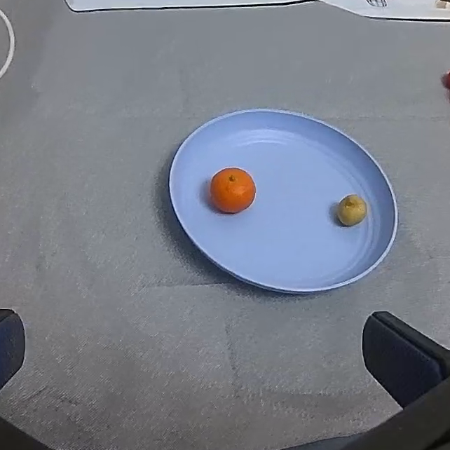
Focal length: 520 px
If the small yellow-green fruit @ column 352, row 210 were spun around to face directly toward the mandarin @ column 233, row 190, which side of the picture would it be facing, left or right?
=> left
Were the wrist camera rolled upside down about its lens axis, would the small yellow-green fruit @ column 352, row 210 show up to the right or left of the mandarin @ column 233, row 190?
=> left
